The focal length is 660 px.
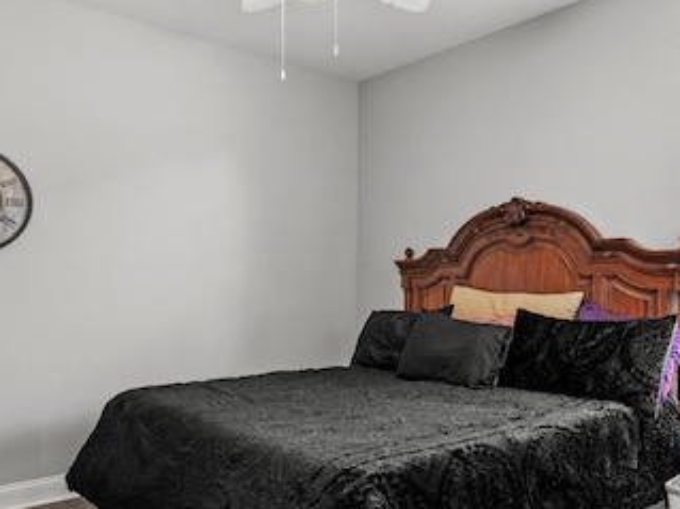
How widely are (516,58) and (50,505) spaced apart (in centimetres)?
368

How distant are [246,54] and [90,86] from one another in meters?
1.07

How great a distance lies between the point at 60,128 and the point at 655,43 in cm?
326

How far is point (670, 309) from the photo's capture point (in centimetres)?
304

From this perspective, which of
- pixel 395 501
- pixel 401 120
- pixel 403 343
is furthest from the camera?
pixel 401 120

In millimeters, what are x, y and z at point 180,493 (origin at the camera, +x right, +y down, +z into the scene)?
(-557, 856, 2401)

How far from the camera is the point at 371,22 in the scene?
4050 millimetres

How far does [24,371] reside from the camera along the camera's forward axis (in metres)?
3.80

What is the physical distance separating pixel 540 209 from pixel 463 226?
2.02ft

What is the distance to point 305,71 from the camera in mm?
4979

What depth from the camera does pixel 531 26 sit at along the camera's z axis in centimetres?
385

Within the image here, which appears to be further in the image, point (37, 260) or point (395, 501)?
point (37, 260)

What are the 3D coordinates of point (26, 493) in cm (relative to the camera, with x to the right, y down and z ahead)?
(-167, 130, 375)

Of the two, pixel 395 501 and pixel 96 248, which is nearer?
pixel 395 501

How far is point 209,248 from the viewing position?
446 centimetres

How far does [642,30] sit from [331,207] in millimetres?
2558

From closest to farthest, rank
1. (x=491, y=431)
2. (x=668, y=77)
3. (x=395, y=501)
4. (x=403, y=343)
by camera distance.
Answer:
(x=395, y=501)
(x=491, y=431)
(x=668, y=77)
(x=403, y=343)

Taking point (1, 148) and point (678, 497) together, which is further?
point (1, 148)

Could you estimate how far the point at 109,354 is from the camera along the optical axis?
407 centimetres

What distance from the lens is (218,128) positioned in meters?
4.53

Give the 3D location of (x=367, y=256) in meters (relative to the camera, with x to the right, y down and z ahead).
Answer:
(0.24, 0.02, 5.12)

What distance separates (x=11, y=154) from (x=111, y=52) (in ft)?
2.75

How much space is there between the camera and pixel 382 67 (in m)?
4.85
